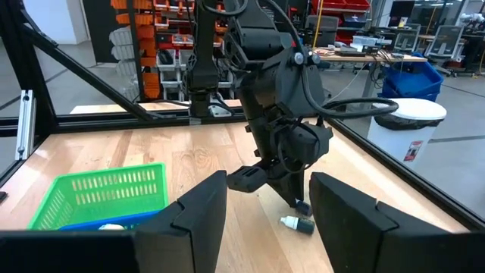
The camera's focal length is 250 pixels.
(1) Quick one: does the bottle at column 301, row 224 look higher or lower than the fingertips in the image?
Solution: lower
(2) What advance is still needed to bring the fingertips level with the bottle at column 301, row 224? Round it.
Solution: roughly 0.19 m
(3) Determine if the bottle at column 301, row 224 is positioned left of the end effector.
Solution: no
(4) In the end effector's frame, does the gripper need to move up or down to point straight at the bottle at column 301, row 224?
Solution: down
